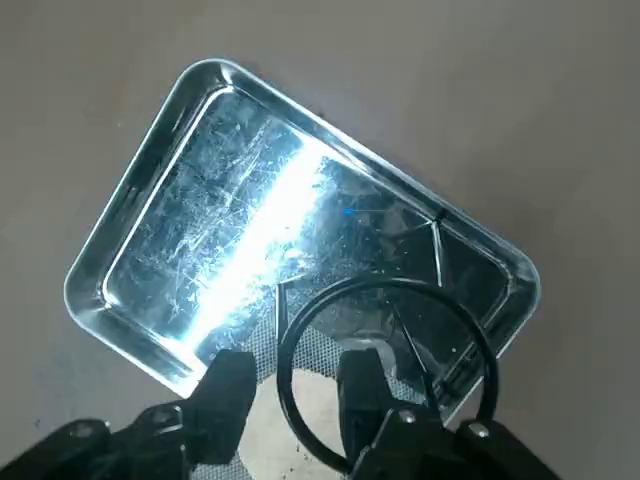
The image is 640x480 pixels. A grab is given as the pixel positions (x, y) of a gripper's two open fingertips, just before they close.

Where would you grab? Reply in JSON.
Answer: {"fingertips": [[275, 150], [319, 76]]}

